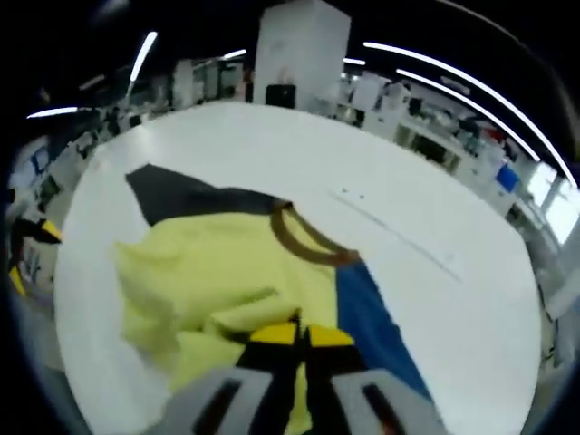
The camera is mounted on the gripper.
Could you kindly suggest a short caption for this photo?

A gripper over a multicoloured shirt on a white table.

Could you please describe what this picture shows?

A gripper with yellow-tipped fingers reaches toward a rumpled yellow shirt with a brown collar, one dark sleeve and one blue sleeve, lying on a white table in a large, cluttered indoor workspace.

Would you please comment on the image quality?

The image is rather blurry, with strong fisheye distortion and dark edges.

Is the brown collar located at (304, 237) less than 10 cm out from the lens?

No

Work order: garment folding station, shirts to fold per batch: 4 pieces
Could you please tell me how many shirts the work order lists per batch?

4 pieces

